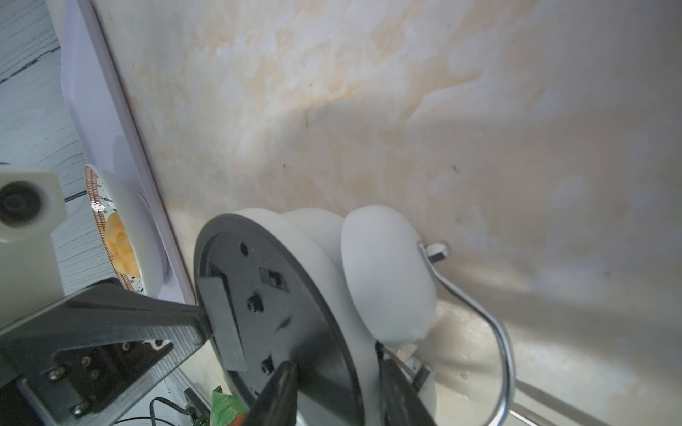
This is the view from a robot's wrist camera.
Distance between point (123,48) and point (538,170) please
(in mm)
Between point (123,48) and point (538,170), the distance is 359 mm.

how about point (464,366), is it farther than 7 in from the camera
no

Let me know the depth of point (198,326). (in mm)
In this image, the depth of point (198,326) is roughly 128 mm.

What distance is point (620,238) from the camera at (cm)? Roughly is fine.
The distance between the lens and point (620,238) is 7 cm.

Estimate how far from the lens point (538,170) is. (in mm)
Point (538,170) appears at a camera distance of 76 mm.

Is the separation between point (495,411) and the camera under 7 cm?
no

